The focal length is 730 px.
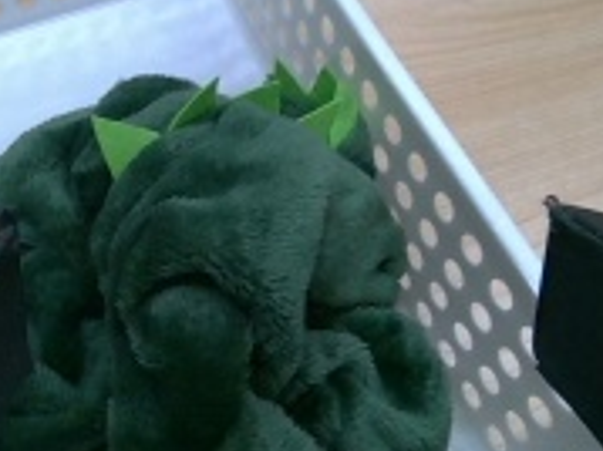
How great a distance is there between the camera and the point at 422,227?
0.221 metres

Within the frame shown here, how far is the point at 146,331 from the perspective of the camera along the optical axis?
14.5 centimetres

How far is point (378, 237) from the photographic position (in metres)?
0.217

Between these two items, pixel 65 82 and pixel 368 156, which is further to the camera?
pixel 65 82

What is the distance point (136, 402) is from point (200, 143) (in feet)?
0.201

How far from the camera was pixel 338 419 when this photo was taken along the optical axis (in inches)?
7.42

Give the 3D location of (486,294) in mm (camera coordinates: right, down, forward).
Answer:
(48, 18, 202)

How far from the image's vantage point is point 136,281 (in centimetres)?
14.6

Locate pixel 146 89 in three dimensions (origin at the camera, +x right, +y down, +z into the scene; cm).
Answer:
(-4.8, -4.2, 21.9)

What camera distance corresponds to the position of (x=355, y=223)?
0.639 feet

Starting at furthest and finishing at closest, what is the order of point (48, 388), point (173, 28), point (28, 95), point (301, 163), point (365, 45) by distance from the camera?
point (173, 28)
point (28, 95)
point (365, 45)
point (48, 388)
point (301, 163)

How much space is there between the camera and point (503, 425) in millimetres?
216

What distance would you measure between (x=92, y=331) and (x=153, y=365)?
0.073 metres

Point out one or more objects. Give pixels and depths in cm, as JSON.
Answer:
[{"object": "green plush toy", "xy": [217, 348], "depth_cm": 14.4}]

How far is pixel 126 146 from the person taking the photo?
0.181 metres

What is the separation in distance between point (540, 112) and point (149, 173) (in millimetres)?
187

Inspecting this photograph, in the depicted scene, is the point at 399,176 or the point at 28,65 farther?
the point at 28,65

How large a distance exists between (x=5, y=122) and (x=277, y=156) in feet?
0.518
